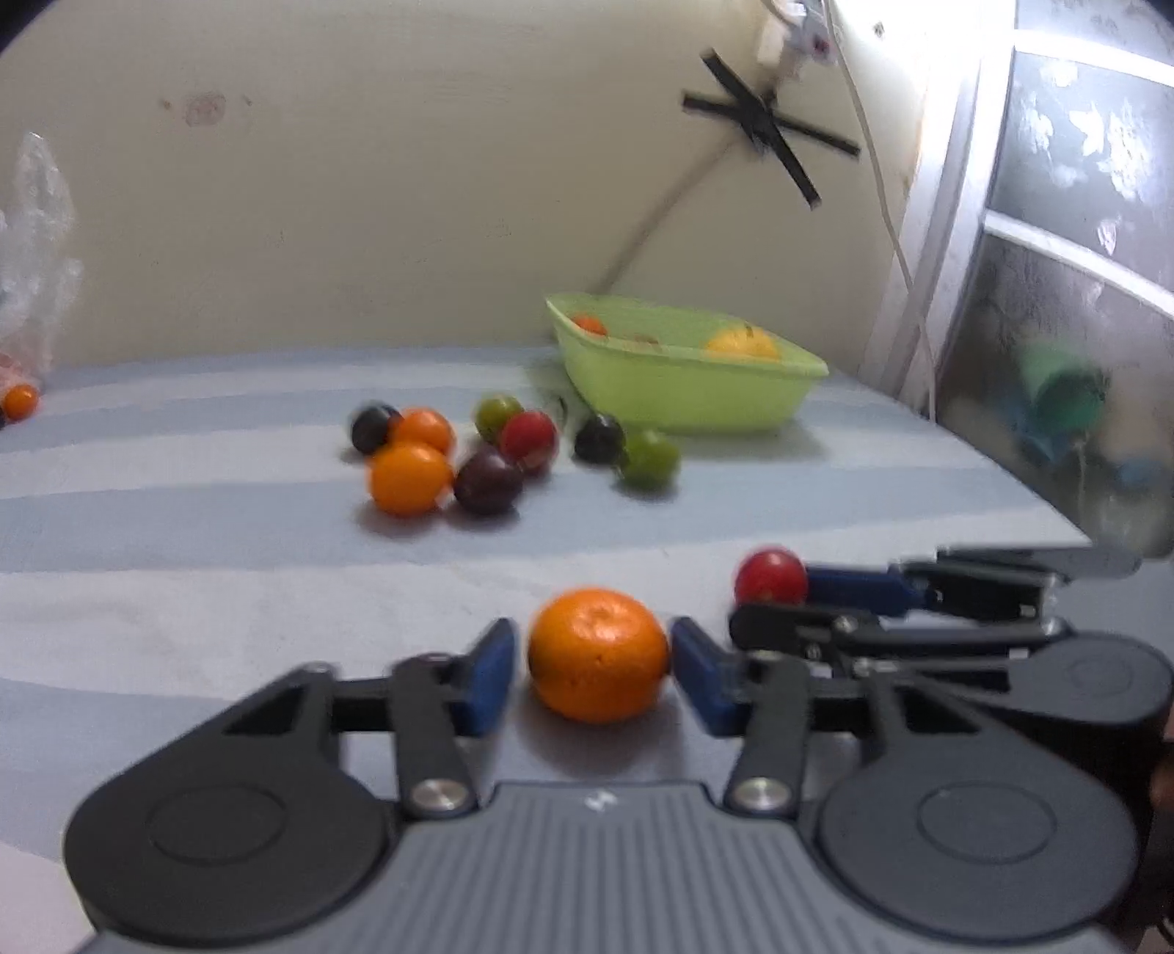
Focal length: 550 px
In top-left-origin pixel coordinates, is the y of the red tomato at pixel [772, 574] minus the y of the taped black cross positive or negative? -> Positive
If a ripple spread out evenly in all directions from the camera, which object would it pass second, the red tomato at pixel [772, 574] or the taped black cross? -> The taped black cross
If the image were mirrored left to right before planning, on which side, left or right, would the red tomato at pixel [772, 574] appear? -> Left
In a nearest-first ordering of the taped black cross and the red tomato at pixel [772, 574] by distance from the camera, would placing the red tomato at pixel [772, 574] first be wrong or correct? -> Correct
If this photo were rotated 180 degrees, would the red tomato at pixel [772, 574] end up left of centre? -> Yes
